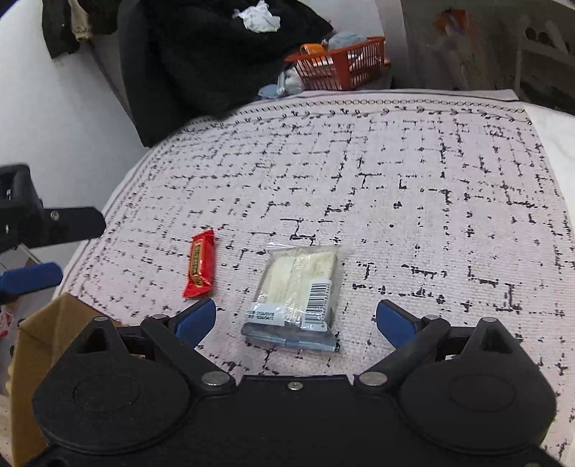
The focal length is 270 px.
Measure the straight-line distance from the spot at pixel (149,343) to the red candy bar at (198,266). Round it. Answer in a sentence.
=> The spot at pixel (149,343) and the red candy bar at (198,266) sit about 17 cm from each other.
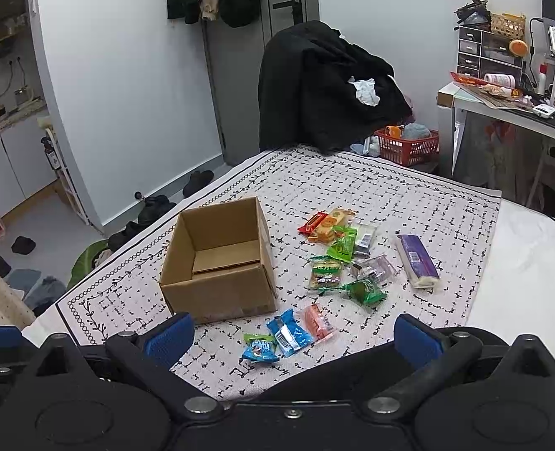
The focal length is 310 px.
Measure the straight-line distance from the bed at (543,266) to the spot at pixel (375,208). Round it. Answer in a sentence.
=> The bed at (543,266) and the spot at pixel (375,208) sit about 39 cm from each other.
